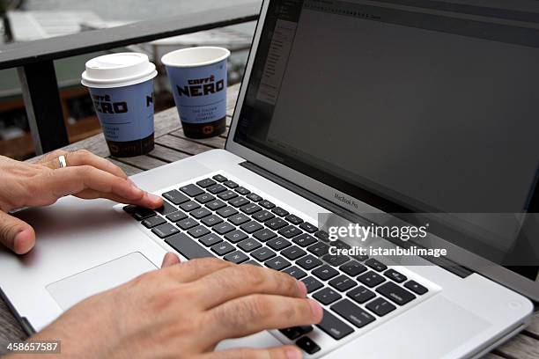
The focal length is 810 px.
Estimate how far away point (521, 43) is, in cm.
59.7
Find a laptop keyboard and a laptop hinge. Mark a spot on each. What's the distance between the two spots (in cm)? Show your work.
Laptop keyboard: pixel (282, 251), depth ≈ 65.0 cm
Laptop hinge: pixel (347, 214), depth ≈ 70.5 cm
Offset in the image plane ≈ 6.4 cm
Depth offset = 70.5 − 65.0 = 5.5 cm
Straight-line distance = √(offset in the image plane² + depth offset²) = √(6.4² + 5.5²) = 8.4 cm
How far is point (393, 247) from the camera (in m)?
0.66
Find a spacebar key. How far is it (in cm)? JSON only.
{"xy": [188, 246], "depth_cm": 66.6}
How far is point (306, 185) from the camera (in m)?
0.74
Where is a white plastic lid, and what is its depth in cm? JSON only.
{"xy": [118, 70], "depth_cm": 82.3}
